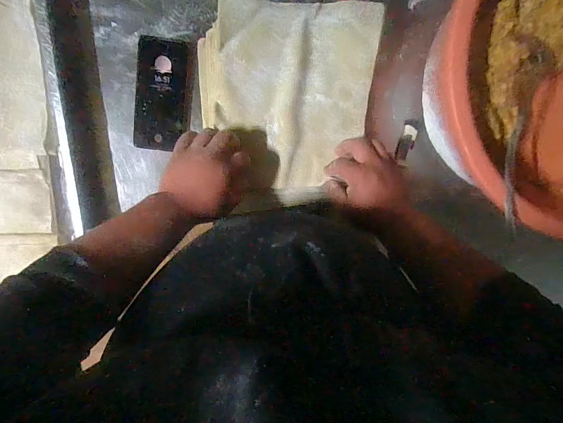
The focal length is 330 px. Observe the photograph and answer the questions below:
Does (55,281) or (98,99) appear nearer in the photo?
(55,281)

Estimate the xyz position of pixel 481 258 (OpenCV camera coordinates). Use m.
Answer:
(0.228, 0.054, 0.380)

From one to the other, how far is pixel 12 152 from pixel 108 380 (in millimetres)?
369

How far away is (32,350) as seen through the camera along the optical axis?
0.263 meters

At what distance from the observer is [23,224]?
18.36 inches

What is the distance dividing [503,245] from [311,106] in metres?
0.303

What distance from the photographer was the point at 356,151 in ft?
1.547

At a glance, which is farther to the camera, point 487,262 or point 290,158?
point 290,158

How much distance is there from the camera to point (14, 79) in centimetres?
45.2

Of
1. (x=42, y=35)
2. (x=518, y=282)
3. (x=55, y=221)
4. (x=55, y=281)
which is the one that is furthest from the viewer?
(x=55, y=221)

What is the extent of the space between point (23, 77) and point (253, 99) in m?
0.327

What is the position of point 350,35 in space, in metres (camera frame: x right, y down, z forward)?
(0.099, -0.253, 0.474)

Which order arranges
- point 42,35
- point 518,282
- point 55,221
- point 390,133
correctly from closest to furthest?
point 518,282 < point 42,35 < point 55,221 < point 390,133

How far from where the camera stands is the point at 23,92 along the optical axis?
1.495 ft

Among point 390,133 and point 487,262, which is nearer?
point 487,262

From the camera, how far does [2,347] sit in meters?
0.246

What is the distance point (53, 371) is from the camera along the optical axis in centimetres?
27.2

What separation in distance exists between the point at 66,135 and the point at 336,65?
397 mm

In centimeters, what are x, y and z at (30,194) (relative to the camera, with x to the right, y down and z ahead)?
(-36.7, -2.6, 46.1)

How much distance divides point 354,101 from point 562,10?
0.294 metres

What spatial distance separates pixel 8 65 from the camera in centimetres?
44.8

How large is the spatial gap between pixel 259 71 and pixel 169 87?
0.456ft

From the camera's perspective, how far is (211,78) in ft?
1.590
